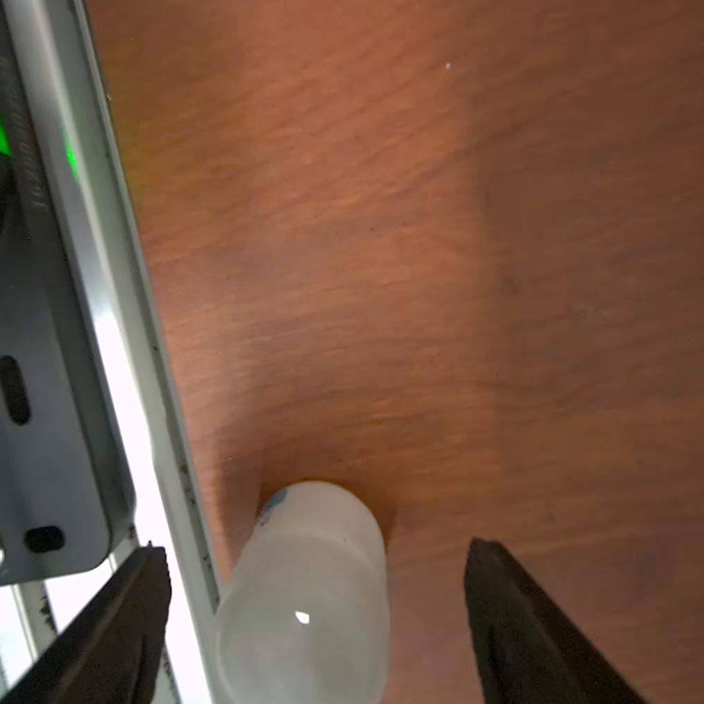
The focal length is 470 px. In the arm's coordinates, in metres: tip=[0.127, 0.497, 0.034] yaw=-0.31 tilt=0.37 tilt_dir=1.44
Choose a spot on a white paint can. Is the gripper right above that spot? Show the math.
White paint can: pixel (304, 610)
Going straight down, the gripper lands at: (329, 577)
Error right in the image ≈ -0.003 m
Error up in the image ≈ 0.001 m
Image right, in the arm's axes = (cos(yaw), sin(yaw)) = (cos(-0.31), sin(-0.31)) = (0.952, -0.305)
Image up, in the arm's axes = (-sin(yaw), cos(yaw)) = (0.305, 0.952)
Move = error right · image right + error up · image up = -0.003 · (0.952, -0.305) + 0.001 · (0.305, 0.952) = (-0.003, 0.002) m
Target = tip + move = (0.127, 0.497) + (-0.003, 0.002) = (0.124, 0.499) m
Distance to move = √((-0.003)² + 0.002²) = 0.004 m
Lined up (within 0.02 m)? 0.004 < 0.02, so yes
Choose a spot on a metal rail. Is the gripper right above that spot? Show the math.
Metal rail: pixel (117, 360)
Going straight down, the gripper lands at: (329, 577)
Error right in the image ≈ -0.053 m
Error up in the image ≈ 0.038 m
Image right, in the arm's axes = (cos(yaw), sin(yaw)) = (cos(-0.31), sin(-0.31)) = (0.952, -0.305)
Image up, in the arm's axes = (-sin(yaw), cos(yaw)) = (0.305, 0.952)
Move = error right · image right + error up · image up = -0.053 · (0.952, -0.305) + 0.038 · (0.305, 0.952) = (-0.039, 0.052) m
Target = tip + move = (0.127, 0.497) + (-0.039, 0.052) = (0.088, 0.549) m
Distance to move = √((-0.039)² + 0.052²) = 0.065 m
Lined up (within 0.02 m)? 0.065 ≥ 0.02, so no
